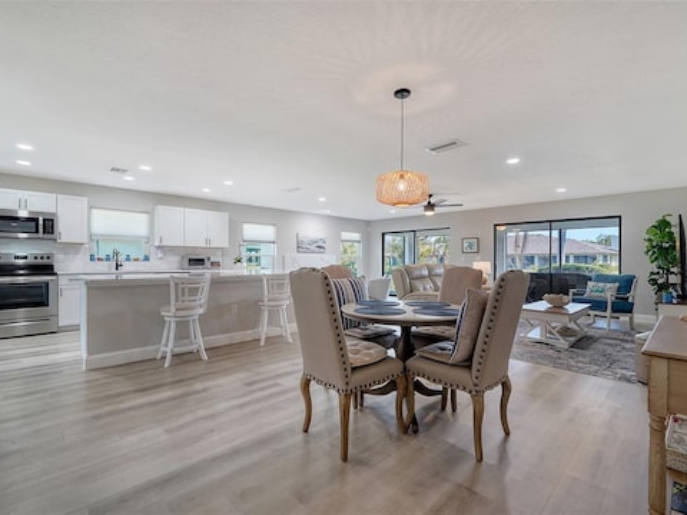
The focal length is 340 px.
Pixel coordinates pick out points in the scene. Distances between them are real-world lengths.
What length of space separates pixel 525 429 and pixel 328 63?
2814 millimetres

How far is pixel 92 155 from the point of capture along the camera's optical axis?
14.4ft

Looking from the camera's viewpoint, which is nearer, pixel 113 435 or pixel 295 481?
pixel 295 481

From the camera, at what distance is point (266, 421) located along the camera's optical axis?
2473 millimetres

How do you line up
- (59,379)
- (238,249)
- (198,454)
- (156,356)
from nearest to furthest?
1. (198,454)
2. (59,379)
3. (156,356)
4. (238,249)

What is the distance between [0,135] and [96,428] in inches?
136

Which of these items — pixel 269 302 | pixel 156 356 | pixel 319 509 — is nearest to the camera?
pixel 319 509

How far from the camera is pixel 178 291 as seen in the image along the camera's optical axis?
155 inches

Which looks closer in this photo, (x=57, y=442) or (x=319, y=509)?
(x=319, y=509)

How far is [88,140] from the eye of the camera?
386cm

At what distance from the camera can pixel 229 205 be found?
7.99 m

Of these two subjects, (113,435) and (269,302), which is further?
(269,302)

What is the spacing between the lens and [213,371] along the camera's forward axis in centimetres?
355

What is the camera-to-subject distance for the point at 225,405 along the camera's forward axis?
2737 mm

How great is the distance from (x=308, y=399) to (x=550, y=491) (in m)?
1.42

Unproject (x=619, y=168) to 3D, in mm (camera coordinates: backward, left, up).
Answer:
(-4776, -3894, 1262)

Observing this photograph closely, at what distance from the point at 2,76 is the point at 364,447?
11.9ft

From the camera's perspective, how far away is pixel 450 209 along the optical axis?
28.9 feet

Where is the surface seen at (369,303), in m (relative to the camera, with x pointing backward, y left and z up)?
(-3.02, -0.24, -0.41)

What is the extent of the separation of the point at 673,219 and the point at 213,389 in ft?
26.3

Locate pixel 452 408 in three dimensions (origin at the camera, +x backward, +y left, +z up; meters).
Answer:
(-2.63, -0.85, -1.16)

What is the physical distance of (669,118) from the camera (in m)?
3.09

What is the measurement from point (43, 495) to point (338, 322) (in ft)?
5.50
